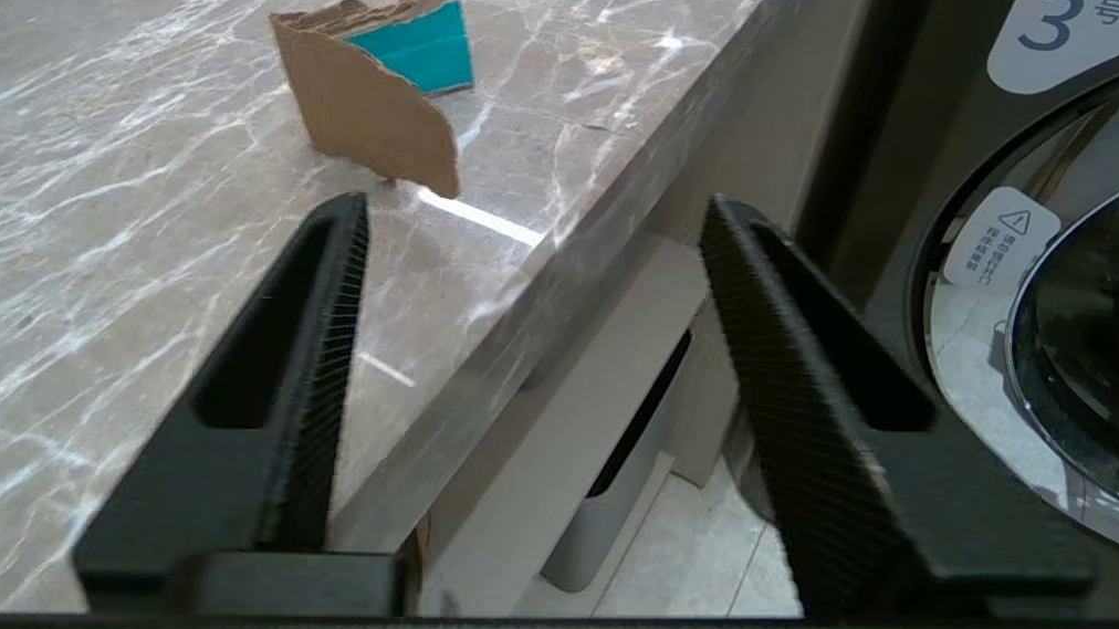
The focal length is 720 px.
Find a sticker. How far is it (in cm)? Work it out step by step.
Pixel: (1008, 229)
Edges: (969, 286), (1031, 199)
Span in the image = sqrt((1031 - 969)**2 + (286 - 199)**2) = 107 px
Actual span ~ 8.7 cm
Depth = focal length * actual span / span in the image = 720 * 8.7 / 107 = 58.5 cm
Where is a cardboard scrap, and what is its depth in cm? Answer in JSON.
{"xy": [374, 124], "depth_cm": 18.7}
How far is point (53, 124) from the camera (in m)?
0.252
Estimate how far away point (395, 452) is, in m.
0.149
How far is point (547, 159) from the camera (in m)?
0.212
